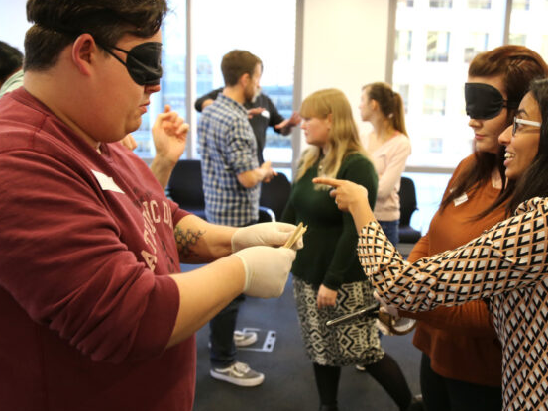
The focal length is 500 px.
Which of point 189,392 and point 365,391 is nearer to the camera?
point 189,392

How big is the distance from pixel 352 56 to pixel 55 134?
5.02 metres

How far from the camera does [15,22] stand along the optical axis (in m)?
5.27

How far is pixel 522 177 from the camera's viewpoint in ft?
3.71

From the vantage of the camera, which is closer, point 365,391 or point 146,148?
point 365,391

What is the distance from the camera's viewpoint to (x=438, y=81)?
5.59 metres

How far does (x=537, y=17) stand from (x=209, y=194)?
15.0 ft

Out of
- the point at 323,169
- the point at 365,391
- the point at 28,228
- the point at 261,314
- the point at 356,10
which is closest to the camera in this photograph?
the point at 28,228

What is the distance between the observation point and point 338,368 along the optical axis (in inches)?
96.3

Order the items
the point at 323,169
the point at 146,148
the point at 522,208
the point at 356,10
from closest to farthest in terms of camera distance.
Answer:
the point at 522,208, the point at 323,169, the point at 356,10, the point at 146,148

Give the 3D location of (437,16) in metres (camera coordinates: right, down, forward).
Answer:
(1.83, -2.12, 5.53)

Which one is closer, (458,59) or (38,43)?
(38,43)

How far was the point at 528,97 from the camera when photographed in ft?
3.90

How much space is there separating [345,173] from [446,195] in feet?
2.19

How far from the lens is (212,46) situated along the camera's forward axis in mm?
5957

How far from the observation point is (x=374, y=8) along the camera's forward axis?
5.35 meters

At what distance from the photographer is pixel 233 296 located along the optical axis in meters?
0.92

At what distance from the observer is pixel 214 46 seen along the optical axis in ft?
19.5

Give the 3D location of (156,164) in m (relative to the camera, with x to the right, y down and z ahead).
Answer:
(-0.38, -0.13, 1.63)

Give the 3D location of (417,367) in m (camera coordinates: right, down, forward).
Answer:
(0.94, 1.06, 3.18)

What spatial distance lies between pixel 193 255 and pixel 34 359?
22.8 inches

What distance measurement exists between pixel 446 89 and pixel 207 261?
4.94 m

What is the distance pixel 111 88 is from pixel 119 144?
33 centimetres
